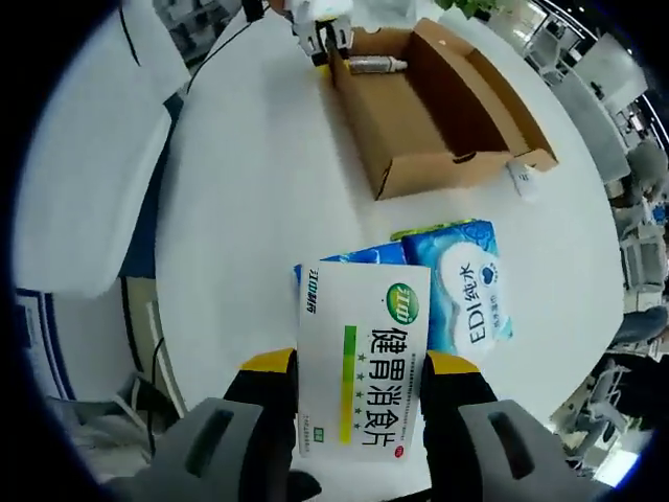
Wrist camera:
Which is further off, the surface at (x=333, y=82) or the surface at (x=185, y=229)?
=> The surface at (x=333, y=82)
How far from the camera would you say the surface at (x=370, y=423) is? Report lengths in centimeters. A rough figure will do.
=> 9 cm
Length of the straight line joining the surface at (x=302, y=111) and the surface at (x=204, y=228)? Report lengths in centimeters. A rough figure will do.
=> 22 cm
Estimate depth: the surface at (x=399, y=325). Report lengths in centimeters. A rough figure will do.
=> 9 cm
